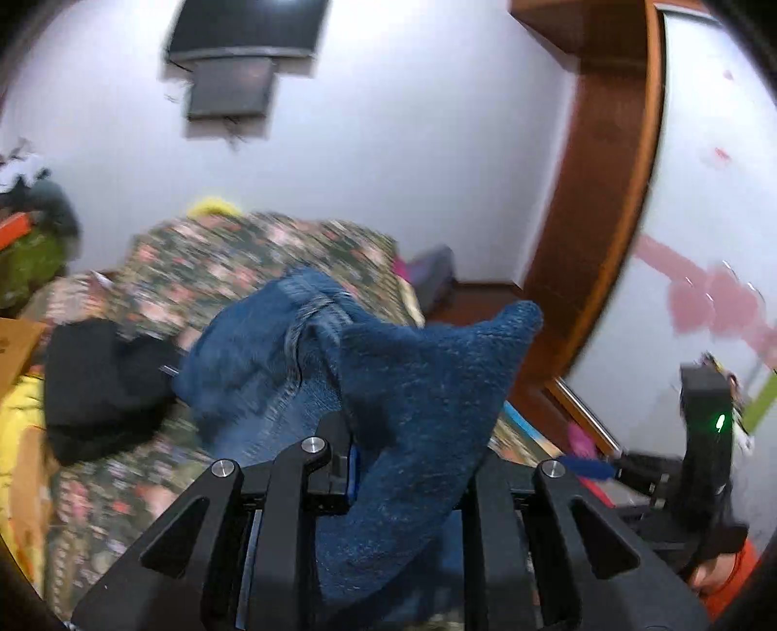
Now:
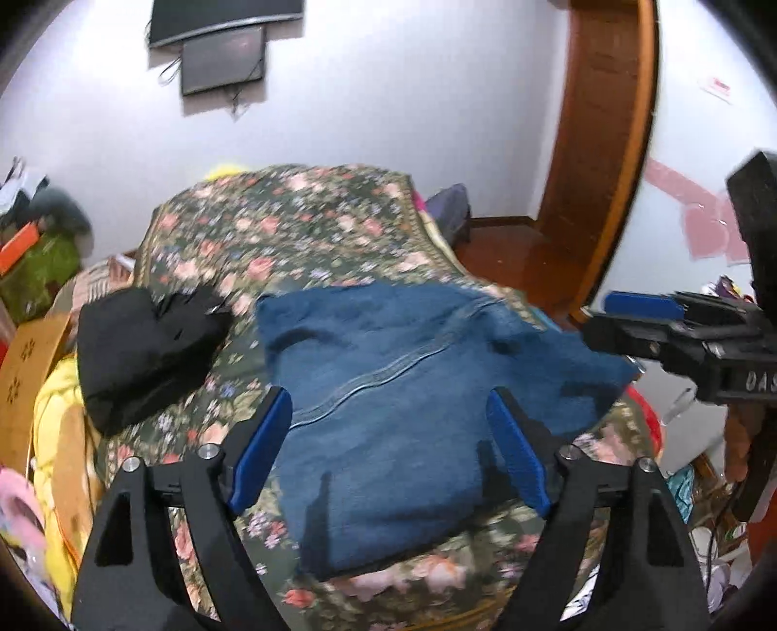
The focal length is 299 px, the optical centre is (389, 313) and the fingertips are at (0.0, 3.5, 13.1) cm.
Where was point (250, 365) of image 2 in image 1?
[198, 436]
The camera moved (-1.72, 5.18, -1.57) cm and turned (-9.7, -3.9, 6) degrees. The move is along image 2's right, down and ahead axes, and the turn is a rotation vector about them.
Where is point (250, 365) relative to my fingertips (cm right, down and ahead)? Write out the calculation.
Match in image 1: (198, 436)
Lens distortion: too large to triangulate
Depth by eye: about 33.0 cm
Right of the camera: about -16.8 cm
Down from the camera: about 6.3 cm
From the fingertips = (right, down, depth) - fingertips = (-16.8, 6.3, 33.0) - (0.0, 3.5, 13.1) = (-16.8, 2.8, 19.9) cm
Would the fingertips close on that exact spot? no
